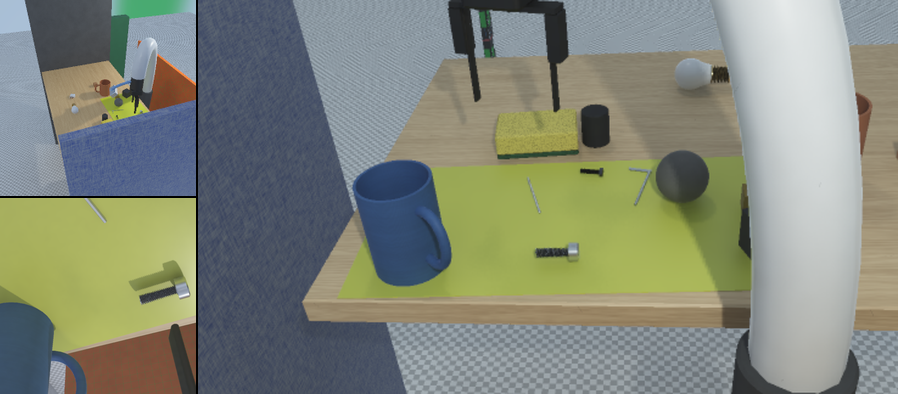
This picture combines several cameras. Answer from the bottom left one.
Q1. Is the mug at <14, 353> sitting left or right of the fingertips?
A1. Relative to the end effector, the mug at <14, 353> falls on the left.

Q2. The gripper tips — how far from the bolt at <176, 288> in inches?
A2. Measured at the fingertips, my distance to the bolt at <176, 288> is 5.9 in.

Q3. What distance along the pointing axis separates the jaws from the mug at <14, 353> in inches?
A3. In the gripper's forward direction, the gap from the tips to the mug at <14, 353> measures 2.6 in.

